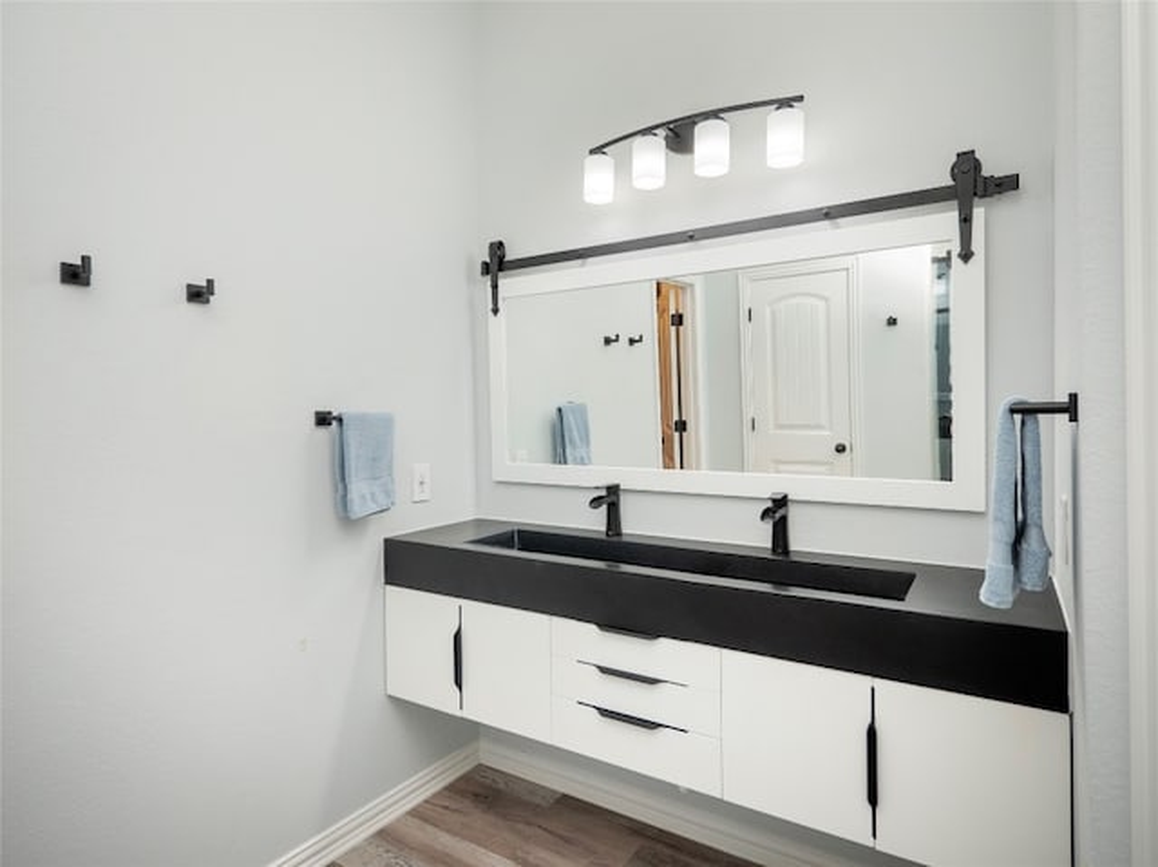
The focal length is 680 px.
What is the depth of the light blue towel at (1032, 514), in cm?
104.5
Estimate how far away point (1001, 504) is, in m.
1.028
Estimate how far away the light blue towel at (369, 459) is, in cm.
197.3
